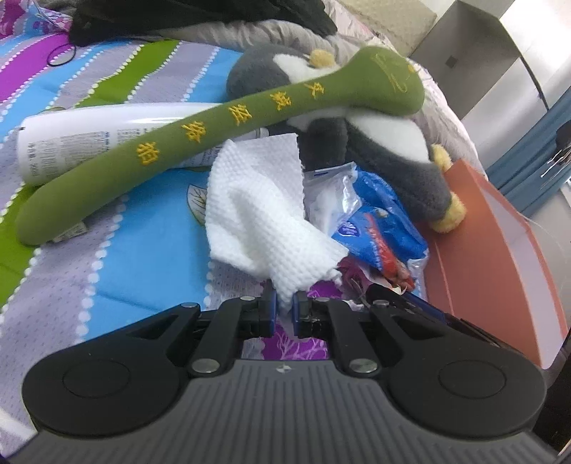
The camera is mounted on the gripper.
<question>How far into the scene is the striped bedspread seen at (118, 257), counting from the camera in cm?</question>
<answer>15.5 centimeters.</answer>
<question>How much deeper does the point at (173, 49) sit in the image than the point at (79, 207) in cm?</question>
<answer>17.2 centimeters.</answer>
<question>Could you estimate how far the point at (250, 66) is from the camera in cm?</question>
<answer>24.7 centimeters.</answer>
<question>How far away from the viewer does the point at (510, 280) sit in cm?</question>
<answer>18.6 centimeters.</answer>
<question>Is the point at (495, 180) more than 450 centimeters from where the picture was taken? Yes or no?</question>
<answer>No.</answer>
<question>the camera and the point at (450, 307) less than 11 centimeters apart? Yes or no?</question>
<answer>No.</answer>
<question>The point at (172, 171) — depth in cm?</question>
<answer>21.5 centimeters.</answer>
<question>I'd like to know the distance between the point at (250, 66) and the striped bedspread seen at (118, 257). Answer in cm.</question>
<answer>22.4 centimeters.</answer>
